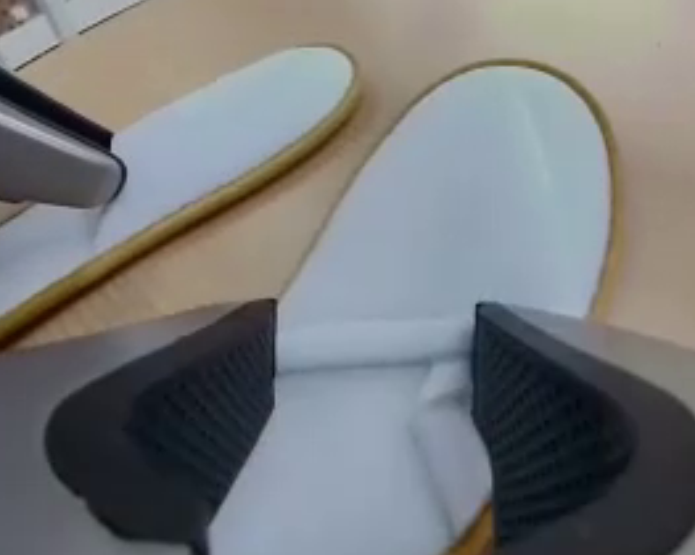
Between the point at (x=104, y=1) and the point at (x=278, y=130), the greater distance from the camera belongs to the point at (x=104, y=1).
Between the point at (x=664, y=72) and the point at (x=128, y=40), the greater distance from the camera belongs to the point at (x=128, y=40).
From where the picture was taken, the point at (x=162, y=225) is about 168 mm away.
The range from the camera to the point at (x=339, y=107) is 183 mm.
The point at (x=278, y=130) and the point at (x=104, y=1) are 3411 mm apart.
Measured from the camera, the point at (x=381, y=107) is 188 mm away.
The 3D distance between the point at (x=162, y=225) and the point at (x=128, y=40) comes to 298 mm.
